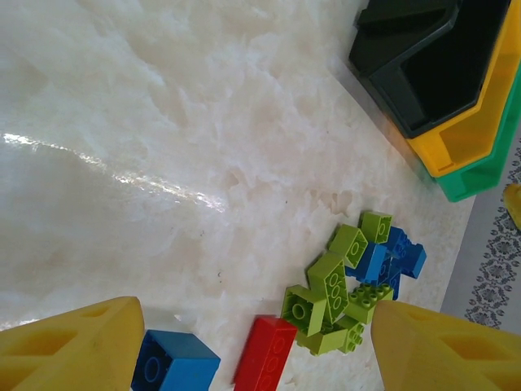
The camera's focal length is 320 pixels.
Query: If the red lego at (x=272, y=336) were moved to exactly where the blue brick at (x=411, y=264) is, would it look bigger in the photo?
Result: No
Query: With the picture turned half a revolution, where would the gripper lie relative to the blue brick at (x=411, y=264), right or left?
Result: Right
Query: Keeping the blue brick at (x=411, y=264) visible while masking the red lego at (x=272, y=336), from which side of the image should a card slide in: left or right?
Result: Left
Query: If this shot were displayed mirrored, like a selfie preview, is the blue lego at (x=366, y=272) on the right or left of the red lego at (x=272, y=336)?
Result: Left
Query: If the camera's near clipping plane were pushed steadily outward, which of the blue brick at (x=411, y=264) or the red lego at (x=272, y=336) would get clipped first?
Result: The red lego
